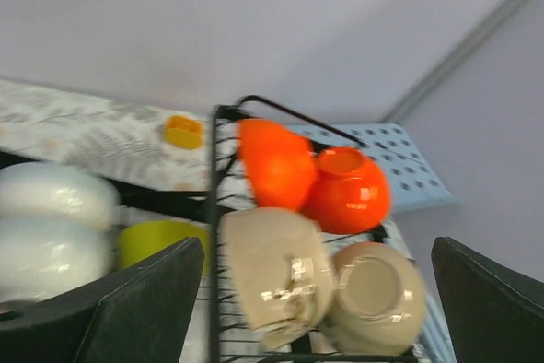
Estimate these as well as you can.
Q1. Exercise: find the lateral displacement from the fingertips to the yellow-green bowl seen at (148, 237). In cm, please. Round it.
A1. 19 centimetres left

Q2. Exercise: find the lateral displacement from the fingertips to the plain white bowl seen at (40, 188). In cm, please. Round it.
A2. 28 centimetres left

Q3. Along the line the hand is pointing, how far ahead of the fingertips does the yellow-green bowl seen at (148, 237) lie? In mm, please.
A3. 159 millimetres

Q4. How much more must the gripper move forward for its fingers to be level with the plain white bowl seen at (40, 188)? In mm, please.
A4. 165 millimetres

